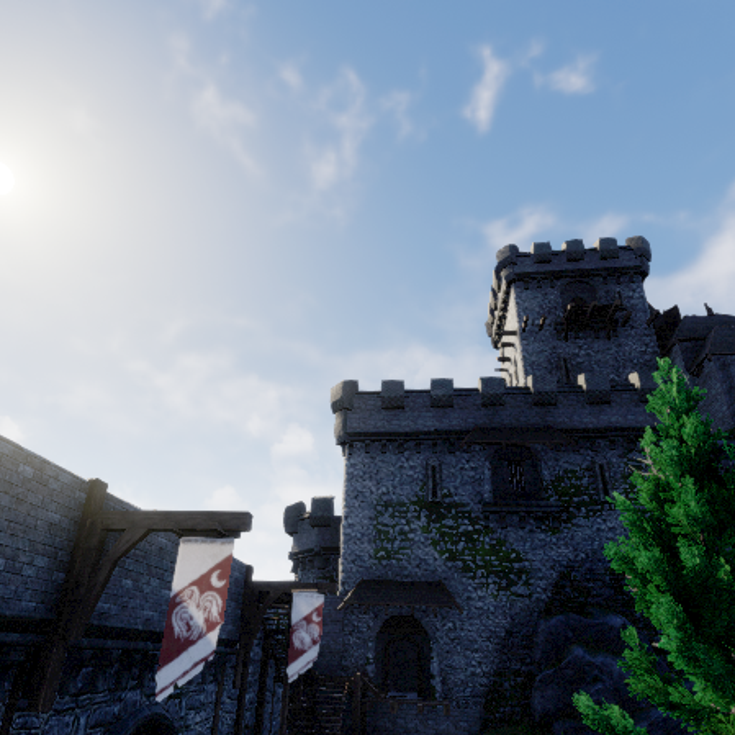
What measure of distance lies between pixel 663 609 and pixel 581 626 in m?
21.6

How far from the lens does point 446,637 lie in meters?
25.7

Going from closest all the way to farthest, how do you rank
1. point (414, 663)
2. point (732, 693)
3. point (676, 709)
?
point (732, 693) < point (676, 709) < point (414, 663)

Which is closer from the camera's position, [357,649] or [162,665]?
[162,665]

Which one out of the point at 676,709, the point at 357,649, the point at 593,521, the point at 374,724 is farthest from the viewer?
the point at 593,521

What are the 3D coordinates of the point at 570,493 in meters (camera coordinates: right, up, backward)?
(11.25, -7.11, -28.73)

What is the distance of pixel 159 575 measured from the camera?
41.4 feet

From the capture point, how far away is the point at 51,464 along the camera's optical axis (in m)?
9.17

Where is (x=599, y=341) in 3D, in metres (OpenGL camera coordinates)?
(17.33, 1.76, -39.62)

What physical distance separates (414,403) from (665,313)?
23063 mm

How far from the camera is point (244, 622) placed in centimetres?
1770

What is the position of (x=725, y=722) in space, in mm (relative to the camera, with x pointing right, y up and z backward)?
(4256, -4234, -5957)

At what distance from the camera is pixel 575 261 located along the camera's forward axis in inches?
1691

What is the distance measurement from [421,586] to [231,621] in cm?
1277

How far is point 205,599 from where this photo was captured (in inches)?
365

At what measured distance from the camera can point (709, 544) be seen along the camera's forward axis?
5.72 metres

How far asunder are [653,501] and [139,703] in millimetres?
12683

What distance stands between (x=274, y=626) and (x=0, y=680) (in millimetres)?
16432

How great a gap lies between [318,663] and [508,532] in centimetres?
1212

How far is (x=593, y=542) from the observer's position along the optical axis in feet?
89.5

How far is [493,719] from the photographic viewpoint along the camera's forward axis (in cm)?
2339

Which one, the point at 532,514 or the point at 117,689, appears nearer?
the point at 117,689

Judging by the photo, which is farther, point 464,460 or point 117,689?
point 464,460
